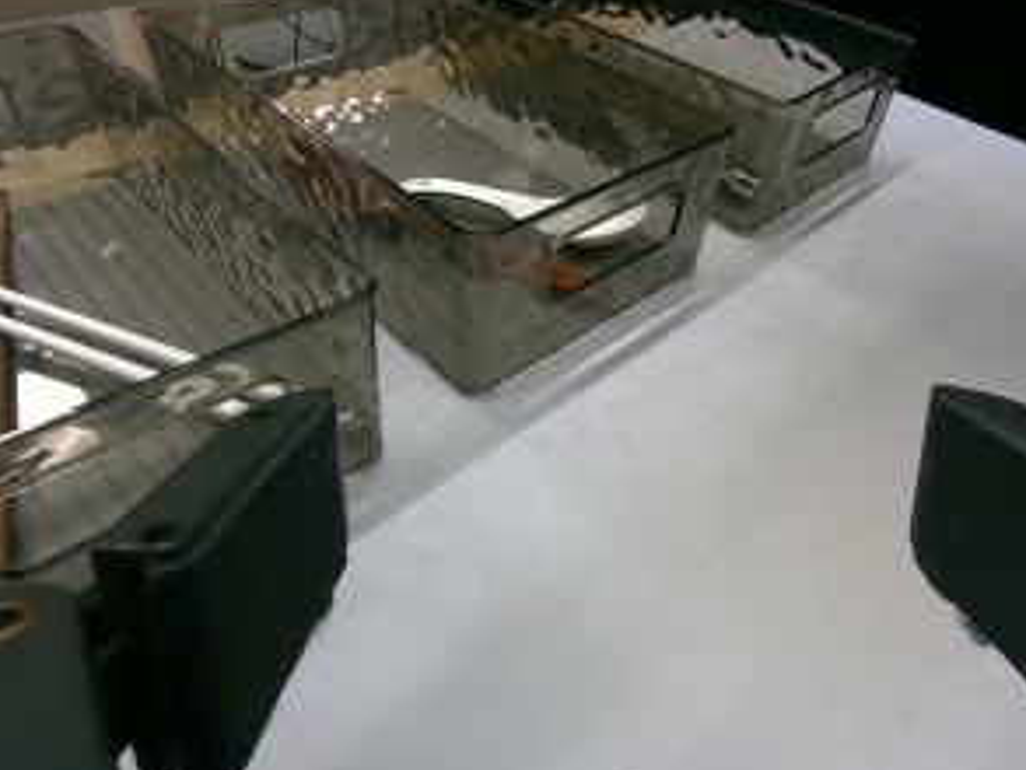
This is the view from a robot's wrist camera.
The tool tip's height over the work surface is 13.6cm.
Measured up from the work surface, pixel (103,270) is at 0.0cm.
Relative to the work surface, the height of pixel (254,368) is 6.8cm.
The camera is 21.8cm above the work surface.
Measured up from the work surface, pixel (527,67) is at 5.7cm.
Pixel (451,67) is 3.4cm above the work surface.
